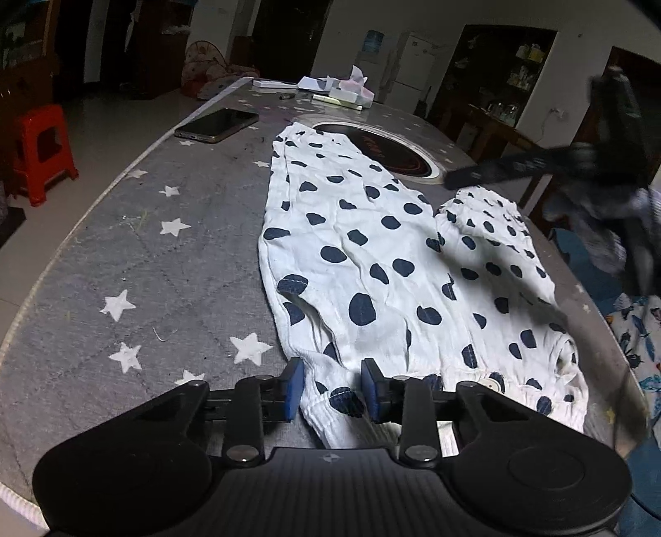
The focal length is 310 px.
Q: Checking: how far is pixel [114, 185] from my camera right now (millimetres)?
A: I'd estimate 251 millimetres.
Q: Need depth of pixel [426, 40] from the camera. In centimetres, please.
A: It's 314.6 centimetres away.
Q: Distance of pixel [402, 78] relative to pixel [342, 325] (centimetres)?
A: About 472.2 centimetres, straight-line.
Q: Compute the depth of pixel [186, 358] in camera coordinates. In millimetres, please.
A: I'd say 158 millimetres.
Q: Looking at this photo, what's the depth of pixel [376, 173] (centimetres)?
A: The depth is 40.3 centimetres.
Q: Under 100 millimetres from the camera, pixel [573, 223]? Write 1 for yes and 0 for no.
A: 0
